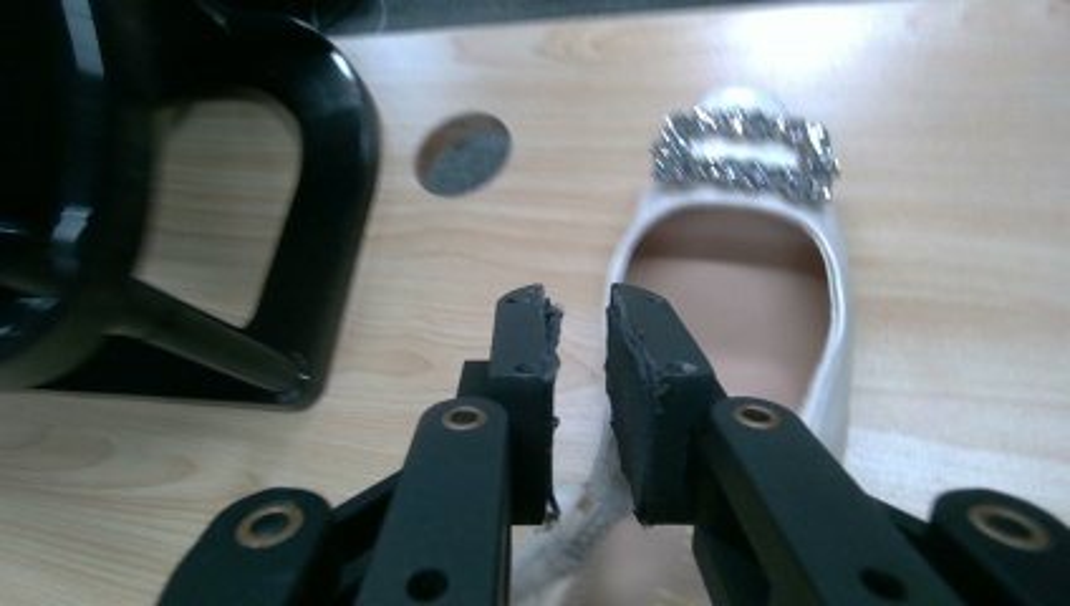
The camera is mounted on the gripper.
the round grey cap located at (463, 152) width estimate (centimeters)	4.9
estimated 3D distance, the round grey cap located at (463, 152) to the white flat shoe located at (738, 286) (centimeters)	14.6
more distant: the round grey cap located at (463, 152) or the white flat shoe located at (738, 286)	round grey cap
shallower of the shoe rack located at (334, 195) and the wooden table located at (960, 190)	wooden table
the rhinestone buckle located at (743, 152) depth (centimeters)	18.8
